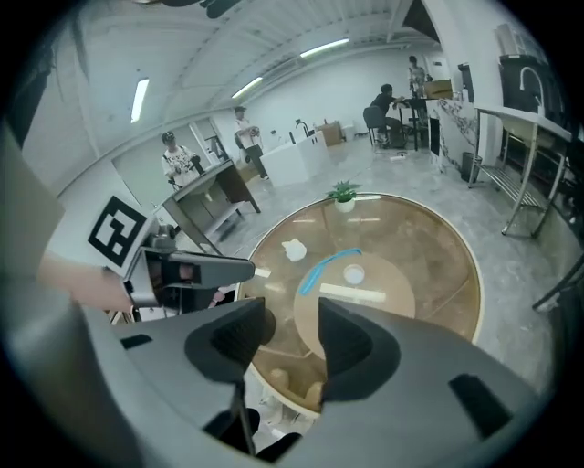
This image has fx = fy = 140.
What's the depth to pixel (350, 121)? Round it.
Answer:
Somewhere near 3.3m.
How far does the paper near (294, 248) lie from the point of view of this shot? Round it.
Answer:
About 0.4m.
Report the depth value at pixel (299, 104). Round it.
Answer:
Close to 3.4m.
